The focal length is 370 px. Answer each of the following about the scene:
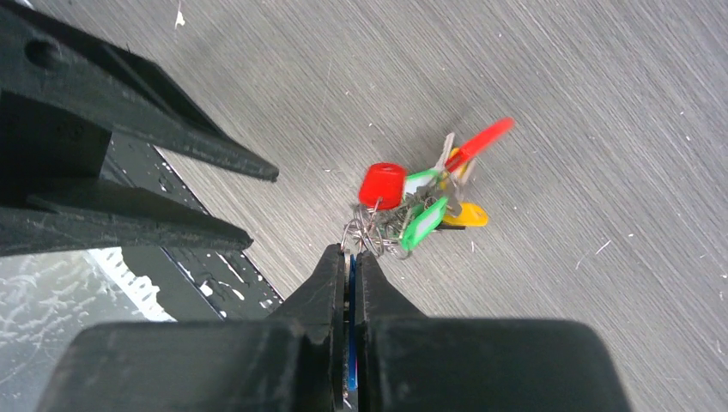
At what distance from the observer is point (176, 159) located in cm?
35.3

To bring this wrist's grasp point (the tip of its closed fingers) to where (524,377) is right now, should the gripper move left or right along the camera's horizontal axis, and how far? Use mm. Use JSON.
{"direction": "right", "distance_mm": 17}

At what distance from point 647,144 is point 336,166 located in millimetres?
267

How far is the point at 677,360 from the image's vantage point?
337 millimetres

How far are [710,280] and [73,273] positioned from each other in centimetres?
60.7

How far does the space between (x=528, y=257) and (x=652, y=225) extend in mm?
108

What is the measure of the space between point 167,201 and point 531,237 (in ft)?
0.970

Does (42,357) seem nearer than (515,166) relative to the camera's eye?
No

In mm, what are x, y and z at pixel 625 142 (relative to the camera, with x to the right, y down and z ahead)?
(226, -58, 313)

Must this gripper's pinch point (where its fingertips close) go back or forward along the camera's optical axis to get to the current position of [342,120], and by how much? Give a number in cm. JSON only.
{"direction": "forward", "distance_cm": 18.3}

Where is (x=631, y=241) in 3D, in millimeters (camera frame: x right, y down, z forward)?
(240, 27, 325)

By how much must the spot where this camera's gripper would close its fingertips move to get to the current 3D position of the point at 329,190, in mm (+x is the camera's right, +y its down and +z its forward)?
(-25, -37, 194)

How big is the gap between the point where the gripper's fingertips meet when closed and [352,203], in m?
0.196

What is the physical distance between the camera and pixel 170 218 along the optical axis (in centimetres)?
14.1

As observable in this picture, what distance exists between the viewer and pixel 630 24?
29.9 centimetres

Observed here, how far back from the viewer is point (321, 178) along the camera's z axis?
343 mm

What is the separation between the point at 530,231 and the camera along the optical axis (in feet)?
1.090

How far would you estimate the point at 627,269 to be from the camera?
32.9 cm

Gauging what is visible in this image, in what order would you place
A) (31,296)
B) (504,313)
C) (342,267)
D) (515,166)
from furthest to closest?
(31,296) > (504,313) > (515,166) > (342,267)

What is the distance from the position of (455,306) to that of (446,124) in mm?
168

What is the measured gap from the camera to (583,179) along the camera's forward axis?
321mm

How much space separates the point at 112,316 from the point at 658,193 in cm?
53.4

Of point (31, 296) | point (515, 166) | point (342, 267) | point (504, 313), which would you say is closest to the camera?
point (342, 267)

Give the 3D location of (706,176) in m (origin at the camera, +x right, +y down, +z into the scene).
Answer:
(0.294, -0.029, 0.311)

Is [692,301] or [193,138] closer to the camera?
[193,138]

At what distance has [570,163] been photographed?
0.320 m

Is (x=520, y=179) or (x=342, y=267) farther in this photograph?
(x=520, y=179)
